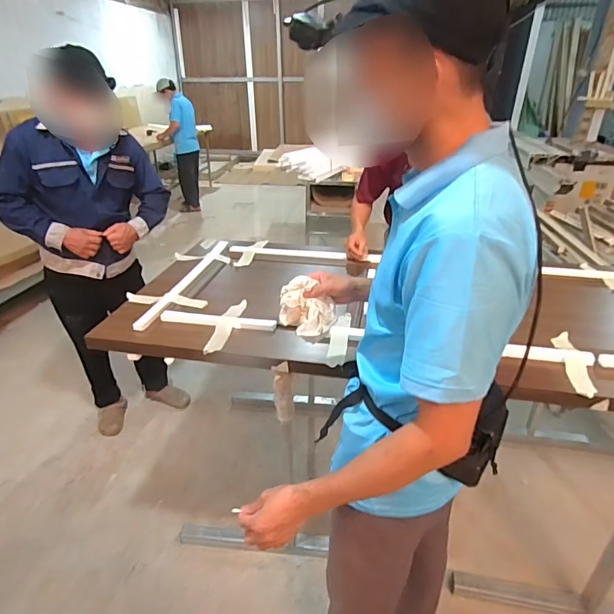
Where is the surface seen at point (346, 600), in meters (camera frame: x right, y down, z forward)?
(0.088, 0.659, 0.976)

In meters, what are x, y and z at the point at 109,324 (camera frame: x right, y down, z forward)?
(-0.577, 0.050, 1.271)

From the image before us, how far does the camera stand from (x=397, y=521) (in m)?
0.792

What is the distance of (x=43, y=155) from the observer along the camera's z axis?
1553 millimetres

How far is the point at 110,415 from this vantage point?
215.0cm

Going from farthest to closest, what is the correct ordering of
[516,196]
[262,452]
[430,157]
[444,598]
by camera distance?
[262,452], [444,598], [430,157], [516,196]

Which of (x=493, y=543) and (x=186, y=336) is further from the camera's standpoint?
(x=493, y=543)

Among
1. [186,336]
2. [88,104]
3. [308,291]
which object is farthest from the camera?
[88,104]

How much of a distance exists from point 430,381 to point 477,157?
29.9 cm

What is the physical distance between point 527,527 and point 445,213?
160.2 centimetres

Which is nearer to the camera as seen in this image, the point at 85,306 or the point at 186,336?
the point at 186,336

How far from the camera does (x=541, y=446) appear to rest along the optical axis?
193.3cm

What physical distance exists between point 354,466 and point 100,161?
5.103 ft

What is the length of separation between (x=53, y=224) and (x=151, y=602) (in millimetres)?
1343

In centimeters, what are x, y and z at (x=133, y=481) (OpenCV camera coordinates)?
(-74.5, 74.8, 186.1)

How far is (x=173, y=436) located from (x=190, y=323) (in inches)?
39.19

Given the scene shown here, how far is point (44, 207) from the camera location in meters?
1.594

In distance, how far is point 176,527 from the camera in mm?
1671

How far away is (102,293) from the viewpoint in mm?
1867

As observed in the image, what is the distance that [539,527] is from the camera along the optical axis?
161.8 cm

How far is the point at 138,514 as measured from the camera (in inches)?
68.15

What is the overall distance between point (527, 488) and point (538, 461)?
7.03 inches
